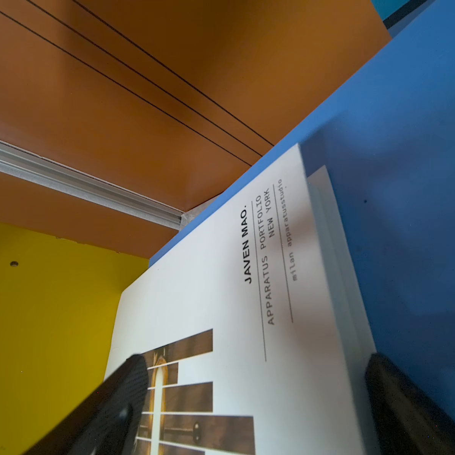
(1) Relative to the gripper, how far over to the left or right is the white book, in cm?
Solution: The horizontal offset in the image from the tool tip to the white book is 0.4 cm to the left.
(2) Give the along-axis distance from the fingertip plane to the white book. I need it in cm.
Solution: The approach depth from the fingertips to the white book is about 3.3 cm.
